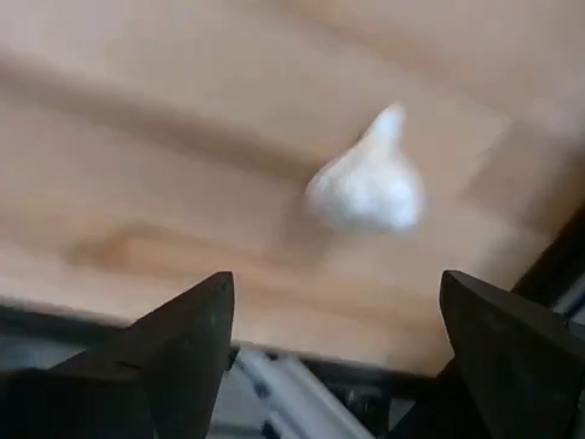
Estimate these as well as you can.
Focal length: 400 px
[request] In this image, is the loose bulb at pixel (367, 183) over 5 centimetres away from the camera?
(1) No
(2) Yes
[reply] 2
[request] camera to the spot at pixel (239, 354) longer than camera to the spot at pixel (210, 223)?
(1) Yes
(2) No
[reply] 1
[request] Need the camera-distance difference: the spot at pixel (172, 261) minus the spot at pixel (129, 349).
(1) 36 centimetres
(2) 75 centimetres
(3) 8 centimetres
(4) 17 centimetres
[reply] 3
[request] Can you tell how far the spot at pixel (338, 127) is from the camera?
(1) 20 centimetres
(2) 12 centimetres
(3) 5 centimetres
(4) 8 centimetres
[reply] 2
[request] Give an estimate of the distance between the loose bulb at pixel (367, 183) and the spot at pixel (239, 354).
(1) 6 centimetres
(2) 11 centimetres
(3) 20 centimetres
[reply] 2
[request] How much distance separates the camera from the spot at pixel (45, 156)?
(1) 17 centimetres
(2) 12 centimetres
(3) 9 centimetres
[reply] 2
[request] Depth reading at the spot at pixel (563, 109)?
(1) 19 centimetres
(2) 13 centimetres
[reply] 2
